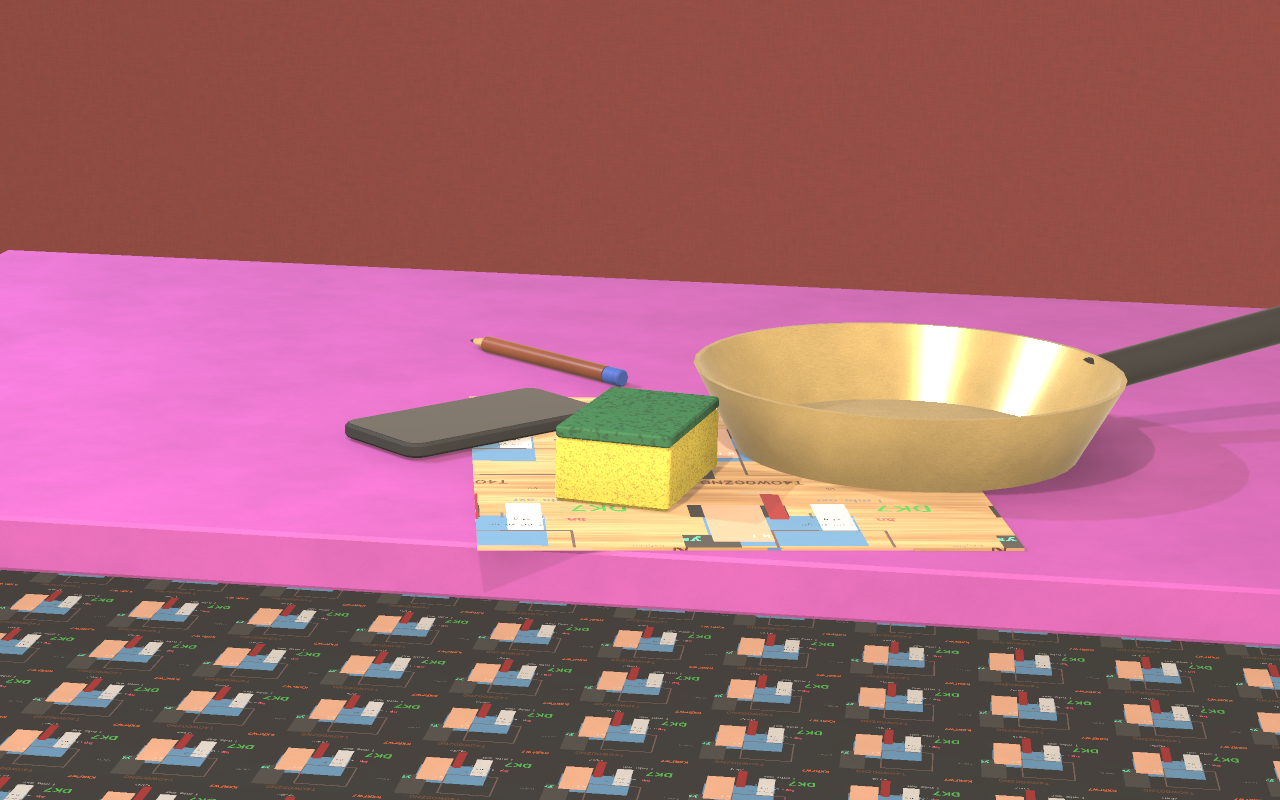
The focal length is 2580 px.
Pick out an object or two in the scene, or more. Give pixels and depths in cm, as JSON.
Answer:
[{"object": "phone", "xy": [465, 422], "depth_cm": 144.3}, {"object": "pen", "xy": [552, 360], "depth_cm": 161.1}]

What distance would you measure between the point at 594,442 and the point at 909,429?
163mm

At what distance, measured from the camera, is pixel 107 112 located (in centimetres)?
469.5

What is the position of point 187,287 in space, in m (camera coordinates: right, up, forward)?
(-0.322, 0.080, 1.840)

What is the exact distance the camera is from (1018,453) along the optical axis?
4.434 feet

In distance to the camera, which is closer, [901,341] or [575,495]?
[575,495]

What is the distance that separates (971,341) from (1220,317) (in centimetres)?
35.7

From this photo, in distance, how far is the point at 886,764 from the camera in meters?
3.31

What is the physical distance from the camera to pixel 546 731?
3.39 meters

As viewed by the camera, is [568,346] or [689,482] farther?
[568,346]

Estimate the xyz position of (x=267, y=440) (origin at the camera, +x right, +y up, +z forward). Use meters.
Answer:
(-0.207, -0.022, 1.433)

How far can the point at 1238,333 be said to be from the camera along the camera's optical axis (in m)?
1.50

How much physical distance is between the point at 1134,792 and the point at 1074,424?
197.6 cm

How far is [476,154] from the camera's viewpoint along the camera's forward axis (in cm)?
441.9

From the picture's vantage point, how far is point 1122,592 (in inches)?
48.06

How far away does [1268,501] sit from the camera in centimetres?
136.1

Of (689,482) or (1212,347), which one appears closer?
(689,482)

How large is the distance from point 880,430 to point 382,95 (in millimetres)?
3232
